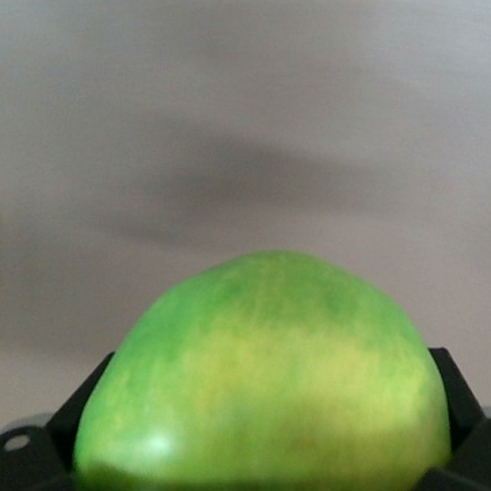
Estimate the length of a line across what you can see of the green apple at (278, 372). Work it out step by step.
Physical span: about 7.4 cm
Edges: (105, 372), (437, 372)
Apparent span = 437 - 105 = 332 px
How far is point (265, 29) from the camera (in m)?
0.295
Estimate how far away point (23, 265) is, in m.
0.356
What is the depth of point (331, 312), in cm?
11.2
